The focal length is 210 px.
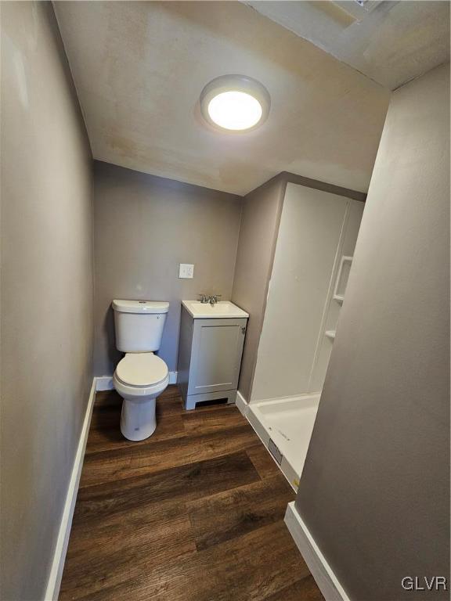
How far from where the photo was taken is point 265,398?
1.86 meters

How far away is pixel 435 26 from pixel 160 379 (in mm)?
1800

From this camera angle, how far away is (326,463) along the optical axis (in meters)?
0.89

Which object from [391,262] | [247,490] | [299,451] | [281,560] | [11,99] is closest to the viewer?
[11,99]

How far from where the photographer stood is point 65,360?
91 cm

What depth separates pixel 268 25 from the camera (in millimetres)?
605

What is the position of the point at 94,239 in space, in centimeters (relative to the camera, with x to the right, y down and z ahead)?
(-105, -49, 167)

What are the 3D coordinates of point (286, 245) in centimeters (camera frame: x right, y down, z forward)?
(46, -42, 158)

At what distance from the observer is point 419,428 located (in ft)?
1.98

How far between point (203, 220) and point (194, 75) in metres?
1.15

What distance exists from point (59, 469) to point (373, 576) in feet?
3.95

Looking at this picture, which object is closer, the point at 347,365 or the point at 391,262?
the point at 391,262

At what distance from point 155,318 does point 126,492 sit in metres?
1.11

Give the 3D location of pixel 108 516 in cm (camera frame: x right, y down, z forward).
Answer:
(-59, 109, 105)

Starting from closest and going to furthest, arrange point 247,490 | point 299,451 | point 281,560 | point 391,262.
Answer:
point 391,262 < point 281,560 < point 247,490 < point 299,451

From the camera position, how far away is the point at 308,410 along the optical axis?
1.97 m

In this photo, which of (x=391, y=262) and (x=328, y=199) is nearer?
(x=391, y=262)

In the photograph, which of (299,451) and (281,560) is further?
(299,451)

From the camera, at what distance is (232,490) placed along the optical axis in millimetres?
1243

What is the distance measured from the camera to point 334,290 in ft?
6.01

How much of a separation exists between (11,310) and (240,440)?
5.42 feet

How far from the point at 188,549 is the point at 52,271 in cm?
136

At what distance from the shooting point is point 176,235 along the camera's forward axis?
1.89 m
